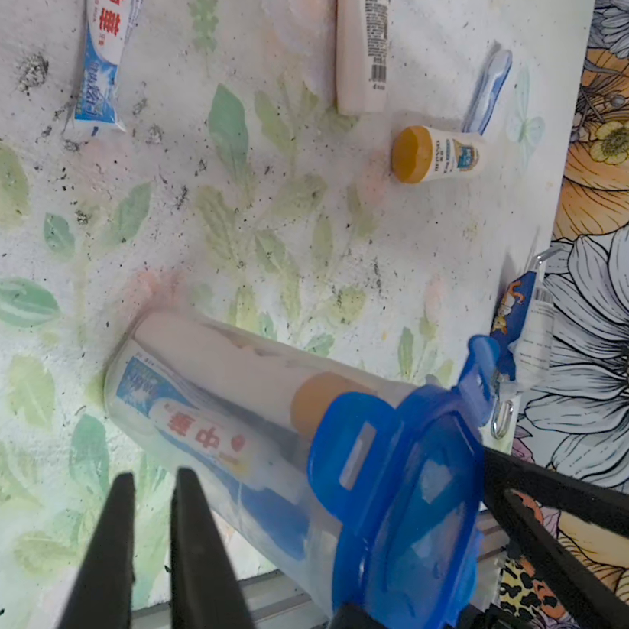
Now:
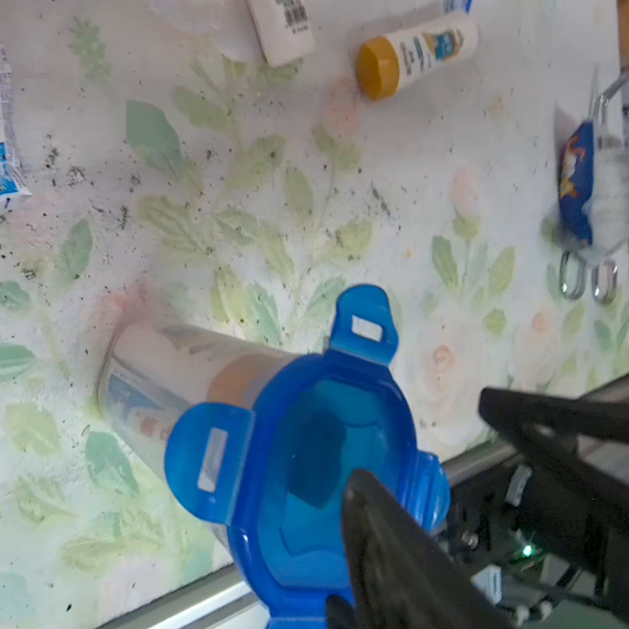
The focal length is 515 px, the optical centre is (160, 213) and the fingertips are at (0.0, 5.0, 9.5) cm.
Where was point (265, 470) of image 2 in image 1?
[396, 486]
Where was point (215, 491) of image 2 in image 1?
[352, 491]
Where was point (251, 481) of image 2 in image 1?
[384, 493]
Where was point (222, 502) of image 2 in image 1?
[356, 505]
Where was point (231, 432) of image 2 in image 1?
[379, 432]
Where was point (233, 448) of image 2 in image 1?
[378, 450]
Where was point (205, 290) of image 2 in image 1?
[225, 303]
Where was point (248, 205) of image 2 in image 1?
[283, 234]
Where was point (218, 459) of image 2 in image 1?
[363, 458]
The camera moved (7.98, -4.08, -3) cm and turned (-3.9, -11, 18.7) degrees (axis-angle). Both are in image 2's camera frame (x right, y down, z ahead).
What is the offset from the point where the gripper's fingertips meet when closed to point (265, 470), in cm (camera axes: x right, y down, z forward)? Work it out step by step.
Match in image 1: (396, 486)
Lens distortion: small
Without the rotation = (396, 486) rotated by (3.9, 11, -18.7) degrees = (599, 361)
Disparity in x = 599 - 265 = 334 px
Pixels from centre = 599 - 160 = 439 px
Depth = (focal length * move right - pixels from centre * move ahead) / disparity = (515 * 7.98 - 439 * (-3)) / 334 = (4109.7 - (-1317)) / 334 = 5426.7 / 334 = 16.2 cm
Right of the camera ~ 3.3 cm
Down from the camera ~ 7.6 cm
From the fingertips = (right, down, depth) - fingertips = (3.3, 7.6, 16.2) - (0.0, 5.0, 9.5) = (3.3, 2.6, 6.7) cm
Would closing now pinch that exact spot? no
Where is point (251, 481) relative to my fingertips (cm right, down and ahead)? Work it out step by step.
Match in image 1: (384, 493)
Lens distortion: small
Without the rotation = (384, 493) rotated by (3.9, 11, -18.7) degrees = (587, 371)
Disparity in x = 587 - 251 = 336 px
Pixels from centre = 587 - 160 = 427 px
Depth = (focal length * move right - pixels from centre * move ahead) / disparity = (515 * 7.98 - 427 * (-3)) / 336 = (4109.7 - (-1281)) / 336 = 5390.7 / 336 = 16.0 cm
Right of the camera ~ 2.8 cm
Down from the camera ~ 7.8 cm
From the fingertips = (right, down, depth) - fingertips = (2.8, 7.8, 16.0) - (0.0, 5.0, 9.5) = (2.8, 2.8, 6.5) cm
Would closing now pinch that exact spot? no
